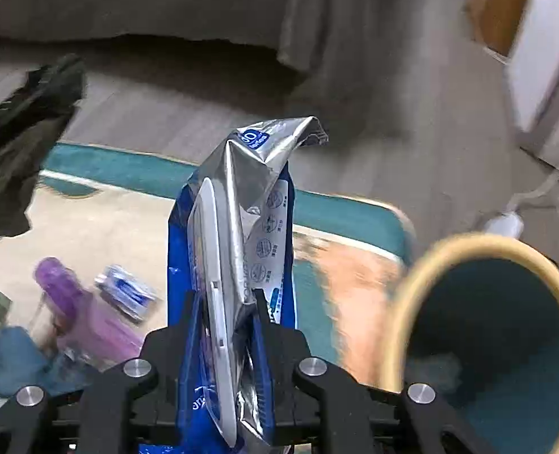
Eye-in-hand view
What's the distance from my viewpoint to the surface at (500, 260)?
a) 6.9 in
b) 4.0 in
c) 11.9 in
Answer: c)
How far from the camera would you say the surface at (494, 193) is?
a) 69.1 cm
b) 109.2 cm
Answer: a)
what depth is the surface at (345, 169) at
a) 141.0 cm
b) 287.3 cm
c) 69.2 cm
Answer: c)
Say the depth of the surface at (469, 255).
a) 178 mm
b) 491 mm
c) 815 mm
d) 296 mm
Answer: d)
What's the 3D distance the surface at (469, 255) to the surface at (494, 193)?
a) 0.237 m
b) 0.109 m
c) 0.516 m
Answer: c)
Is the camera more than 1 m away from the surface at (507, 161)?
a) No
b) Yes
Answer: a)
